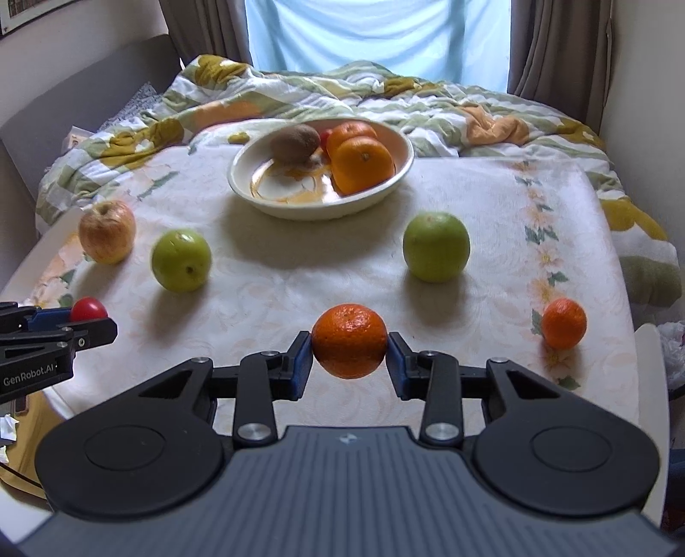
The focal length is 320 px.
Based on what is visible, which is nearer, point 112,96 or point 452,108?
point 452,108

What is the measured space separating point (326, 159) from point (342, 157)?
0.09 meters

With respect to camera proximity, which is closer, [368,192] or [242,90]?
[368,192]

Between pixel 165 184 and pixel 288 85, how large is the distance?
2.321 ft

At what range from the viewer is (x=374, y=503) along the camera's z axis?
39 mm

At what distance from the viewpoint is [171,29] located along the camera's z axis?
1.18 metres

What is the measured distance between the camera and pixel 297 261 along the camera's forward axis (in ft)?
0.87

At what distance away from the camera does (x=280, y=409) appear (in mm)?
181

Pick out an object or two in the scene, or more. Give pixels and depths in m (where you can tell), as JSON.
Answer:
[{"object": "cream bowl", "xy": [274, 202]}, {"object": "rumpled floral quilt", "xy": [428, 103], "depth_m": 0.910}, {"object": "kiwi", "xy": [296, 142], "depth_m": 0.334}, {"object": "small mandarin", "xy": [563, 322], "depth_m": 0.175}]

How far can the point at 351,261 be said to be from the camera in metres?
0.26

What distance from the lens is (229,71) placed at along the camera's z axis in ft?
3.17

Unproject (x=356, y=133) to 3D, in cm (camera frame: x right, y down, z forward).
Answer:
(1.1, -13.5, 31.5)

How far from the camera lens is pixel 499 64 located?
114.6cm

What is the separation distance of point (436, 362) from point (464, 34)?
1.55 m

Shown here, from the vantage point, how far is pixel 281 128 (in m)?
0.38

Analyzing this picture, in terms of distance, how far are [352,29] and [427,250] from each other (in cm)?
149.9

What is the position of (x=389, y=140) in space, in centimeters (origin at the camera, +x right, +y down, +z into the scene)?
(5.0, -14.2, 34.8)

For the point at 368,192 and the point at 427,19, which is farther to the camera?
the point at 427,19
